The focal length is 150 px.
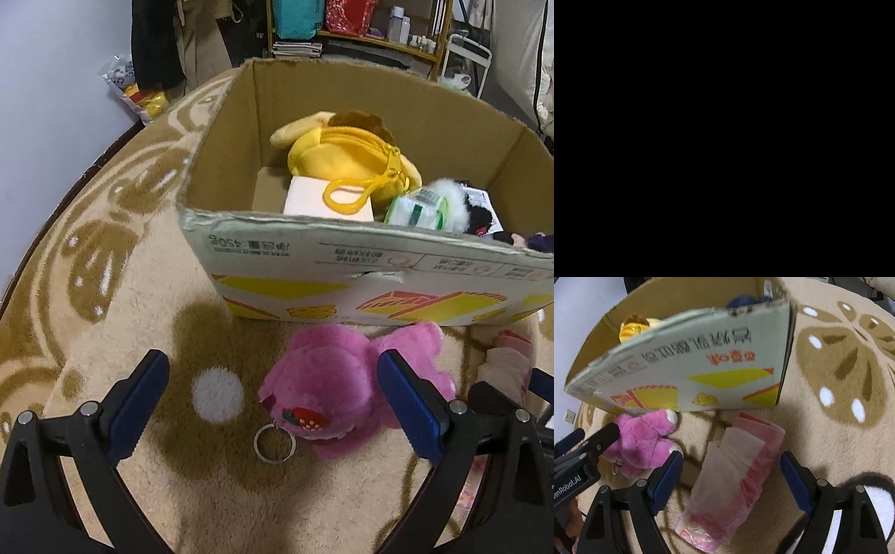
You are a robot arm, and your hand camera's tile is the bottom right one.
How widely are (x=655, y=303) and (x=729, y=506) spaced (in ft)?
0.831

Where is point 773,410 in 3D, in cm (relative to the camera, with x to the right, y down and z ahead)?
(4.8, -0.6, 14.1)

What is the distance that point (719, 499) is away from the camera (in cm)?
10.0

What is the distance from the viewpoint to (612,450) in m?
0.125

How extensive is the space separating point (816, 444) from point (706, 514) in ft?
0.381

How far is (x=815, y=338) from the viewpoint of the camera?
15.2 cm

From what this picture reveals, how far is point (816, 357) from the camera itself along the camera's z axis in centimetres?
14.4

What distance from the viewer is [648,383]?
0.097 m

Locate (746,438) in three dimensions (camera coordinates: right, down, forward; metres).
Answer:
(0.017, 0.018, 0.115)

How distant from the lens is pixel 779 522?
0.336 ft

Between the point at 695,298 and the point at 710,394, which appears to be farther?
the point at 695,298

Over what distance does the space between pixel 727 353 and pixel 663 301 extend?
0.568 feet

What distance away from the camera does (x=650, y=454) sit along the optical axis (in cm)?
12.4

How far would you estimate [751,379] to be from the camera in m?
0.093

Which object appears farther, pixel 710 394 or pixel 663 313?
pixel 663 313

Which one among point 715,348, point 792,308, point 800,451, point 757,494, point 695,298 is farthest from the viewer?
point 695,298

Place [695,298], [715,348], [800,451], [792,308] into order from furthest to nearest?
[695,298] → [800,451] → [715,348] → [792,308]

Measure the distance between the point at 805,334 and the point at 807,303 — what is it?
0.349 ft

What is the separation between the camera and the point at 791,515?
0.102 meters

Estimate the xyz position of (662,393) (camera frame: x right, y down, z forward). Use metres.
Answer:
(-0.051, -0.018, 0.114)

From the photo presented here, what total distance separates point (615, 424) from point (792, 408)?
0.182 metres

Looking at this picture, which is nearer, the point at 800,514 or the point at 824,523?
the point at 824,523

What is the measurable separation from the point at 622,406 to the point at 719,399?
0.397 ft
